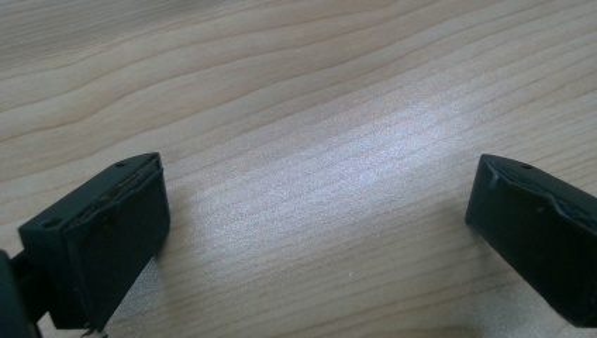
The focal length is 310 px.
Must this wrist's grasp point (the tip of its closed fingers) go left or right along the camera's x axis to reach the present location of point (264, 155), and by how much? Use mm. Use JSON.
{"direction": "left", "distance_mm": 22}

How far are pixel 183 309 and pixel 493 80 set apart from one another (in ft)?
0.460

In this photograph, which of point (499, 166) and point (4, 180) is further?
point (4, 180)

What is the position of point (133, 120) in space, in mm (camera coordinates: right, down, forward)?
(-60, -18, 111)

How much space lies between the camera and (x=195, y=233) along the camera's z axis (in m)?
0.097

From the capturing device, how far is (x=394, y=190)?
0.104 metres

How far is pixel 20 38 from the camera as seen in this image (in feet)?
0.404

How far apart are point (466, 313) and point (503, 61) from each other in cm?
10.2

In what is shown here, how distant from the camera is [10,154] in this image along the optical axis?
104 millimetres

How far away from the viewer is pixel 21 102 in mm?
112

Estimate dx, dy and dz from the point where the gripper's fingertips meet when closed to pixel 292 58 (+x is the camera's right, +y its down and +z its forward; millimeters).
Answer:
(-12, -47, 12)

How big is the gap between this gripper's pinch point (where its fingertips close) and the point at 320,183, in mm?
8

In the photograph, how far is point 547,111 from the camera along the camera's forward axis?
11.8cm

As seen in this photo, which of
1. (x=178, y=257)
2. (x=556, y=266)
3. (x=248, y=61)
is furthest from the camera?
(x=248, y=61)

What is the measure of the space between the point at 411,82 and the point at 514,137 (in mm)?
43

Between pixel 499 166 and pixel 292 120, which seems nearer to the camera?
pixel 499 166

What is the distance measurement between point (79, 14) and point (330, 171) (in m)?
0.126

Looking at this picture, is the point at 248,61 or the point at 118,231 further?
the point at 248,61

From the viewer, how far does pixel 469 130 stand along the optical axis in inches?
4.48

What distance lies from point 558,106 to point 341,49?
0.088 m

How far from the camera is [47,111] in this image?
0.364 ft

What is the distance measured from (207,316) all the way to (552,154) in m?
0.131

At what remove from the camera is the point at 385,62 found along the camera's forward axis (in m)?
0.124

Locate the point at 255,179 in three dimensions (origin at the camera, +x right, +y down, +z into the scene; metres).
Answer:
(-0.015, 0.003, 0.104)

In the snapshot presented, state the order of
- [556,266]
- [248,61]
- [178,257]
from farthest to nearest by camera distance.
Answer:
[248,61]
[178,257]
[556,266]

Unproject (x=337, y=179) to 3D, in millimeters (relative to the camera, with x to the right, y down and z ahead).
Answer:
(13, 4, 105)

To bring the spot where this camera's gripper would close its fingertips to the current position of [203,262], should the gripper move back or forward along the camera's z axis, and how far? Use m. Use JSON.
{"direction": "back", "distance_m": 0.018}
